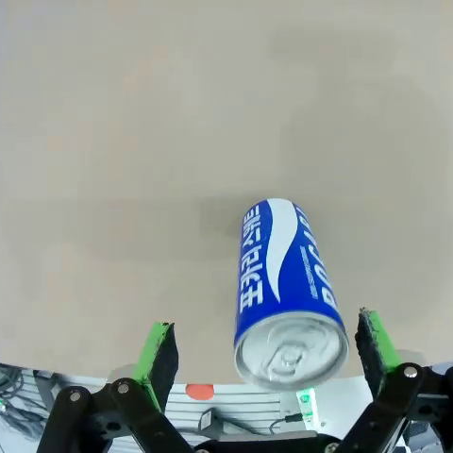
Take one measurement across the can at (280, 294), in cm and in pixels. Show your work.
Physical span ≈ 4.7 cm
Edges: (237, 294), (333, 294)
Apparent span = 333 − 237 = 96 px
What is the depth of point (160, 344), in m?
0.117
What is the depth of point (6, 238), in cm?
24.6
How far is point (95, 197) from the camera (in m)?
0.239
